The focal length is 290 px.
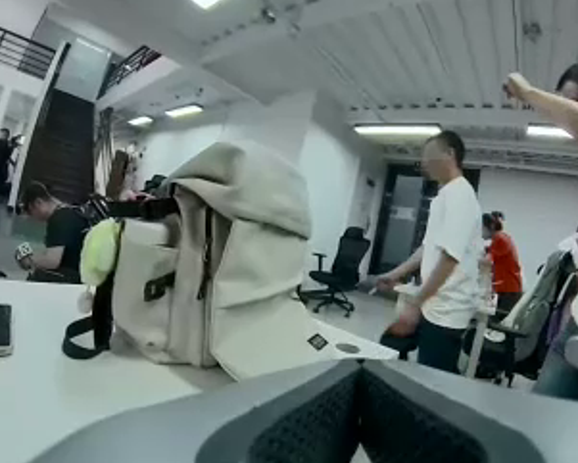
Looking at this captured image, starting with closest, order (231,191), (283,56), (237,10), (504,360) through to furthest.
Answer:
(231,191)
(504,360)
(237,10)
(283,56)

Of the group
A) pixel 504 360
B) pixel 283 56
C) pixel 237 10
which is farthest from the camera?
pixel 283 56

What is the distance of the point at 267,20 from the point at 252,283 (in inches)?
89.45

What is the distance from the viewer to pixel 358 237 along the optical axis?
377.4 cm

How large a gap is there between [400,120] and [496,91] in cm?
134.9

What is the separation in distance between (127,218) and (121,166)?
5.092m

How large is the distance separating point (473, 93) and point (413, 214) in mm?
2465

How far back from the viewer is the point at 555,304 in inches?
47.18

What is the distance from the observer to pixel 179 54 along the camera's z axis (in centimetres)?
310.3

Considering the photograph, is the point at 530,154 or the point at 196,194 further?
the point at 530,154

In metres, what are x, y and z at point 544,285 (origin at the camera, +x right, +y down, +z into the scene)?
(1.554, 0.357, 1.340)

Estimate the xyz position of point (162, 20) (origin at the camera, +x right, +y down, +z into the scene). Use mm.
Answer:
(-1507, -2281, 2770)

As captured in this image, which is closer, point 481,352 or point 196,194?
point 196,194

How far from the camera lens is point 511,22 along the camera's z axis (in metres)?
1.471

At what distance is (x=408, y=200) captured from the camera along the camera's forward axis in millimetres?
4819

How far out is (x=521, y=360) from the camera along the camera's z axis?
123.8 centimetres

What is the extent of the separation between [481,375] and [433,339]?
967 mm

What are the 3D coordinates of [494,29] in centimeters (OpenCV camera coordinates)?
(154.9, -164.1, 162.6)

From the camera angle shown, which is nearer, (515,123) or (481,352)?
(481,352)

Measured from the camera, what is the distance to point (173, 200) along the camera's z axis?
1.399ft

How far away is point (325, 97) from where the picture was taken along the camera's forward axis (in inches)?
146.64

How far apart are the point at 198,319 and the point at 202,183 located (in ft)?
0.620

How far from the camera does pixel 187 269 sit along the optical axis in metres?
0.416
